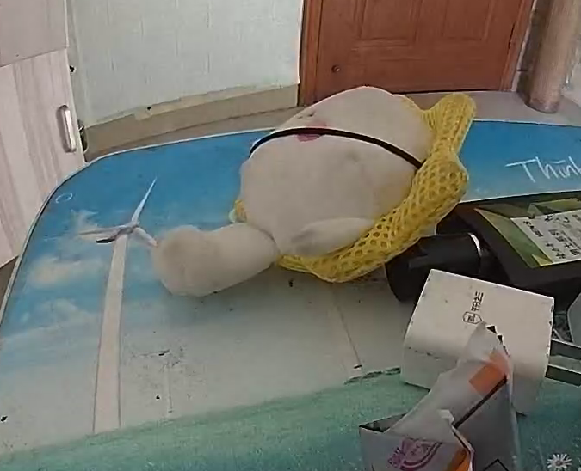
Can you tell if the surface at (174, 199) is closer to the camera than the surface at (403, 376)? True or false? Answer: False
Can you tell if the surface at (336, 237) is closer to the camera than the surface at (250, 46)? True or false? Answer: True
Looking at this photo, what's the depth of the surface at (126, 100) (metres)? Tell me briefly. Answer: 1.55 m or so.
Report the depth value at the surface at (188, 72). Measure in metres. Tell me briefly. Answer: 1.57 m from the camera.
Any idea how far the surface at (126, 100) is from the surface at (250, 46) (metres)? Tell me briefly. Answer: Somewhere around 0.40 m.
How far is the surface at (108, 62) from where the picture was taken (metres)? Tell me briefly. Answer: 1.45 m.
